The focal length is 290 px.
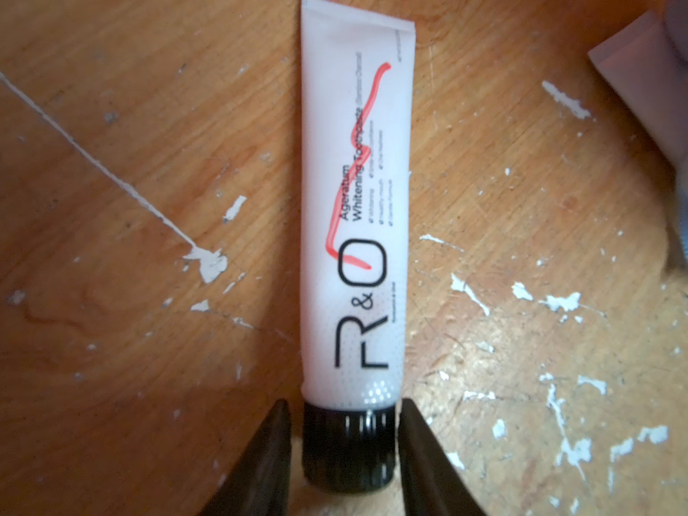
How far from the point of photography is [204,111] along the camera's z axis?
4.14 inches

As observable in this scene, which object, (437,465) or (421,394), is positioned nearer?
(437,465)

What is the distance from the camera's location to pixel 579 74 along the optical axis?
0.140m

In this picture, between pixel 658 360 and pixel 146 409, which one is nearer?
pixel 146 409

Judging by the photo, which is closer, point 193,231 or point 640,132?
point 193,231

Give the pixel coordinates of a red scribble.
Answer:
(354,147)

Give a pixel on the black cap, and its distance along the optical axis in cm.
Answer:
(347,446), 8.1 cm

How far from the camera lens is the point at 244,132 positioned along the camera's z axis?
10.7 cm

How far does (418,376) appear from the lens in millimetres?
109

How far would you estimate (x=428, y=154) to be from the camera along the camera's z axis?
0.395ft

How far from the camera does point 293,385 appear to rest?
101 mm

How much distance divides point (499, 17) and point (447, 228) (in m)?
0.102

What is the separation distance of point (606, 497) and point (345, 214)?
14.9 cm

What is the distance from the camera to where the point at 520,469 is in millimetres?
112

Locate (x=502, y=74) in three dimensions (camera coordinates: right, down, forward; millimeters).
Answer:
(73, -79, 132)

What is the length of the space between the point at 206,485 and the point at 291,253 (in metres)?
0.075

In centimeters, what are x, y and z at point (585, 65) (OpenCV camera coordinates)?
(11.9, -8.9, 14.2)

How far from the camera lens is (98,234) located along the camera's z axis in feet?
0.310

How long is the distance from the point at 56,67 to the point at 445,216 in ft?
0.493
